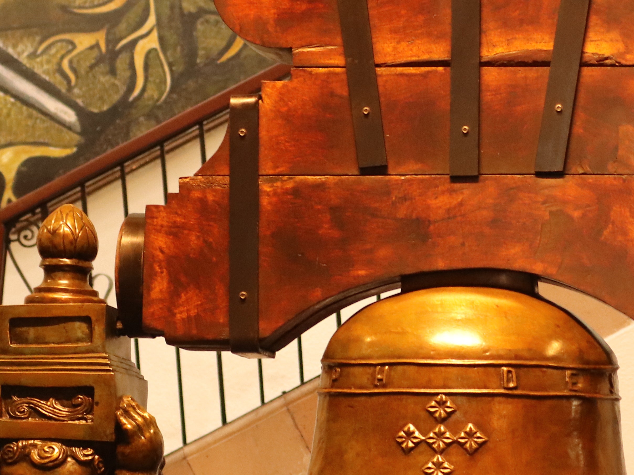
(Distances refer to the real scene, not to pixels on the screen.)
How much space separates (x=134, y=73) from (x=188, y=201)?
19.0 ft

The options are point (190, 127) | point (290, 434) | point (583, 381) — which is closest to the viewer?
point (583, 381)

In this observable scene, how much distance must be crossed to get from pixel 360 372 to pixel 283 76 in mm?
5307

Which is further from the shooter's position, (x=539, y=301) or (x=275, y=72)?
(x=275, y=72)

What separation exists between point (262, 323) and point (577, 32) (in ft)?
1.68

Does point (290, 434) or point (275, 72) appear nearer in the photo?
point (290, 434)

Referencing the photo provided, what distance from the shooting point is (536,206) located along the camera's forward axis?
1909 mm

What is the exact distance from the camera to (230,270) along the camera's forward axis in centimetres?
197

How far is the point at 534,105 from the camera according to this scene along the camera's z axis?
1934 millimetres

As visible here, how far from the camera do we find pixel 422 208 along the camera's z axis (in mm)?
1935

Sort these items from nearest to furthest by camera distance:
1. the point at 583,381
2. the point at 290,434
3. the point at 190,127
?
the point at 583,381 → the point at 290,434 → the point at 190,127

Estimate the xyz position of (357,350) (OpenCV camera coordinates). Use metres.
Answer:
(0.05, 0.13, 1.93)

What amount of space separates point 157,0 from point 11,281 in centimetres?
150

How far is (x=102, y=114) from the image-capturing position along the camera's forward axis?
771cm

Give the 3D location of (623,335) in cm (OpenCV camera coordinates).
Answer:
(106, 34, 559)

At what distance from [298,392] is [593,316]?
1108 mm

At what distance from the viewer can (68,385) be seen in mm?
1938

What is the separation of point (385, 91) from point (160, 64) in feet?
19.1

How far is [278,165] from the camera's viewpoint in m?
1.98

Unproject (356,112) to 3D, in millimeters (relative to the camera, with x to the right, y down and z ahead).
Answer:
(48, -151, 1953)

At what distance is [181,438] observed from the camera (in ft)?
23.6

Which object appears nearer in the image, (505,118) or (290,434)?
(505,118)

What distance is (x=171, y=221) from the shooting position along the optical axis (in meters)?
2.00
